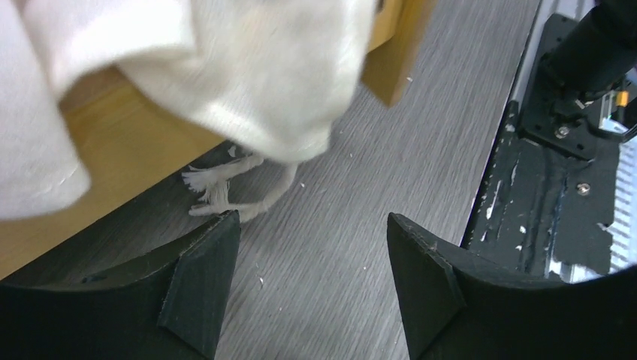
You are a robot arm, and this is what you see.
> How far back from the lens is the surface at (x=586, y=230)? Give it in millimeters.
260 millimeters.
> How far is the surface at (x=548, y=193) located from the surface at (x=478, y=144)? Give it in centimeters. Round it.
7 centimeters.
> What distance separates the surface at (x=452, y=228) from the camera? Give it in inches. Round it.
10 inches.
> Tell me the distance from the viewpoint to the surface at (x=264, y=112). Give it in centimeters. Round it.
13 centimeters.
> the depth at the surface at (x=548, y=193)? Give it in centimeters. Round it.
27 centimeters.
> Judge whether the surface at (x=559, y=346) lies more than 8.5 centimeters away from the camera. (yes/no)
No.
